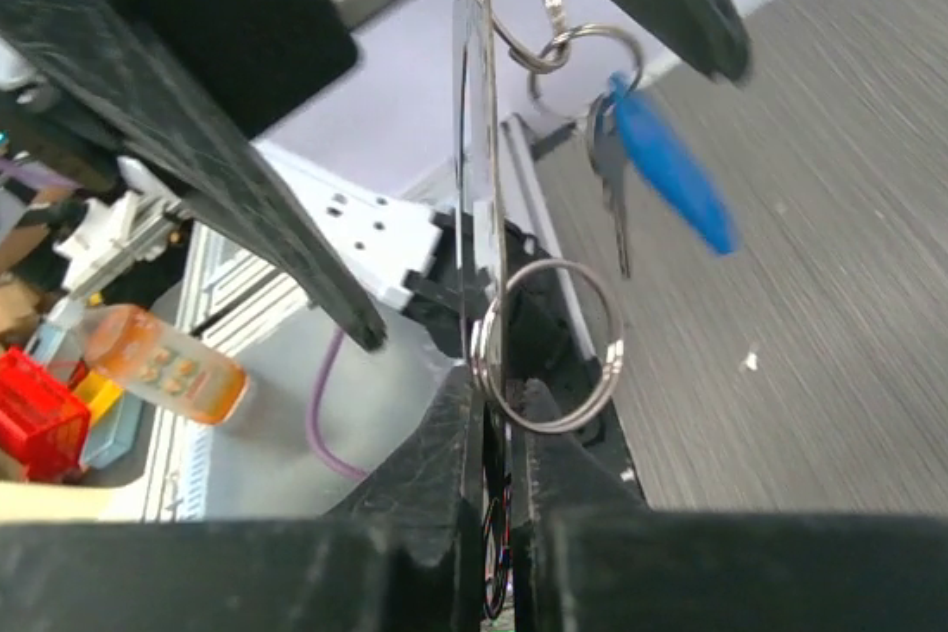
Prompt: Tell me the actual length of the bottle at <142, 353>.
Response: 202 mm

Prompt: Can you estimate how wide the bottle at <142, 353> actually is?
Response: 79 mm

